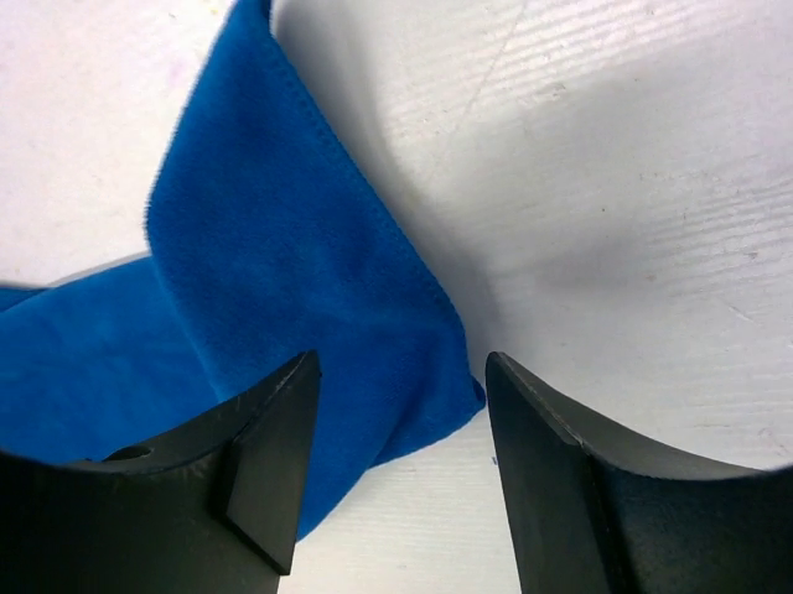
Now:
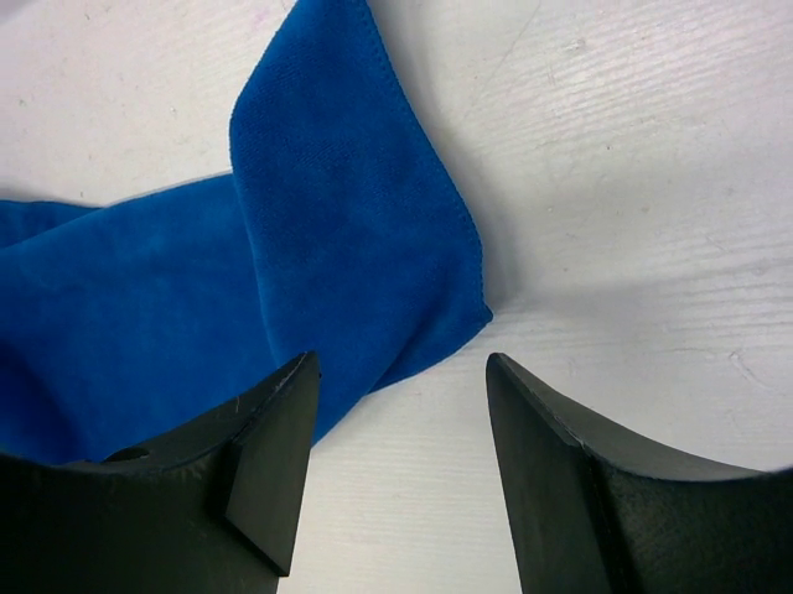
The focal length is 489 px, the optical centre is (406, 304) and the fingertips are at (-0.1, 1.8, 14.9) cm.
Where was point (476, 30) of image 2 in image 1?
[430, 76]
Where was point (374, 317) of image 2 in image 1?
[353, 408]
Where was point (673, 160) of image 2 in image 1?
[682, 221]
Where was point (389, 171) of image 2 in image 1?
[345, 256]
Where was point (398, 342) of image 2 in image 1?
[383, 432]
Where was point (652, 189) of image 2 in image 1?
[658, 255]
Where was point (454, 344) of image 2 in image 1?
[445, 430]
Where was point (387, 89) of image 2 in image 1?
[329, 156]
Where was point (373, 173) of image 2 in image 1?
[326, 259]
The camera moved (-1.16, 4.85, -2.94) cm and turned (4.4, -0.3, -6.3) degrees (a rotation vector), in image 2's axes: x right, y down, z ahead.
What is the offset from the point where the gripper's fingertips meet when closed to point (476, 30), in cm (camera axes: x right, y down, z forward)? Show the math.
In image 1: (430, 76)
Lens distortion: small
Without the rotation = (430, 76) rotated by (-4.4, 0.3, 6.3) degrees = (454, 124)
Parallax in y = 124 − 30 = 94 px
Pixels from centre = 124 − 304 = -180 px
Depth = (focal length × move down − pixels from centre × move ahead) ÷ parallax = (489 × 4.85 − (-180) × (-2.94)) ÷ 94 = (2371.65 − 529.2) ÷ 94 = 1842.45 ÷ 94 = 19.6 cm
Right of the camera = (x − centre x) × depth ÷ focal length = (476 − 406) × 19.6 ÷ 489 = 2.8 cm
Down from the camera = (y − centre y) × depth ÷ focal length = (30 − 304) × 19.6 ÷ 489 = -11.0 cm
From the fingertips = (right, down, depth) − fingertips = (2.8, -11.0, 19.6) − (-0.1, 1.8, 14.9) = (2.9, -12.8, 4.7) cm
Is that point where the fingertips would close? no
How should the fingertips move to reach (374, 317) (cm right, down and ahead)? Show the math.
In image 1: (353, 408)
Lens distortion: small
Without the rotation = (353, 408) rotated by (-4.4, 0.3, 6.3) degrees = (341, 441)
Parallax in y = 441 − 317 = 124 px
Pixels from centre = 441 − 304 = 137 px
Depth = (focal length × move down − pixels from centre × move ahead) ÷ parallax = (489 × 4.85 − 137 × (-2.94)) ÷ 124 = (2371.65 − (-402.78)) ÷ 124 = 2774.43 ÷ 124 = 22.4 cm
Right of the camera = (x − centre x) × depth ÷ focal length = (374 − 406) × 22.4 ÷ 489 = -1.5 cm
Down from the camera = (y − centre y) × depth ÷ focal length = (317 − 304) × 22.4 ÷ 489 = 0.6 cm
From the fingertips = (right, down, depth) − fingertips = (-1.5, 0.6, 22.4) − (-0.1, 1.8, 14.9) = (-1.4, -1.2, 7.5) cm
Is that point where the fingertips would close? no
